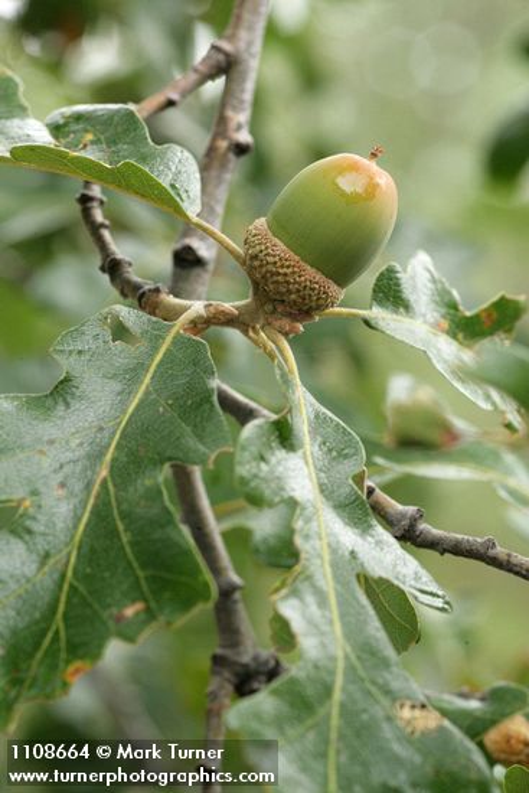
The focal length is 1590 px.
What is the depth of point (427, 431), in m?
0.324
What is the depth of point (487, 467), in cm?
32.4
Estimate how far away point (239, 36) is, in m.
0.316
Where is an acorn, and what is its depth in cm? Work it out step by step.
Pixel: (320, 234)
Edges: (263, 302), (381, 150)
Span in pixels = sqrt((381 - 263)^2 + (302 - 150)^2) = 192 px
Actual span: about 3.0 cm
Depth = focal length * actual span / span in pixels = 1590 * 3.0 / 192 = 24.8 cm
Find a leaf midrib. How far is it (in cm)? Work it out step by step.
Pixel: (91, 505)
Edges: (19, 698), (186, 312)
Span in pixels = sqrt((186 - 19)^2 + (698 - 312)^2) = 421 px
Actual span: about 6.1 cm
Depth = focal length * actual span / span in pixels = 1590 * 6.1 / 421 = 23.0 cm
